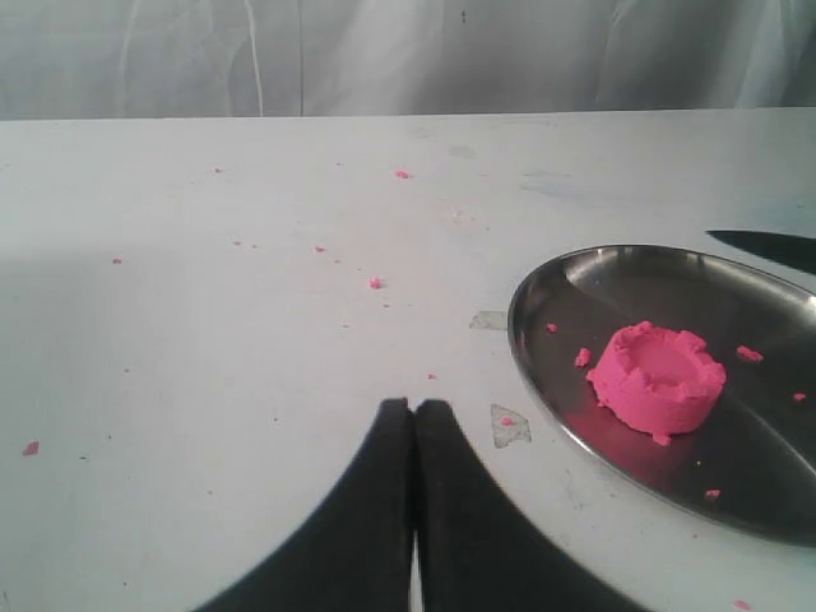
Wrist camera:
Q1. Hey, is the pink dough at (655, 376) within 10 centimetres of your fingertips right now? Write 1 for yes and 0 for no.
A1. 0

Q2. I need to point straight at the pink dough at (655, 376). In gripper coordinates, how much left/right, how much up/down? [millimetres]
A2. You'd move 135 millimetres right and 101 millimetres down.

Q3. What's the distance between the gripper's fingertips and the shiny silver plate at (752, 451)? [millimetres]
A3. Looks like 299 millimetres.

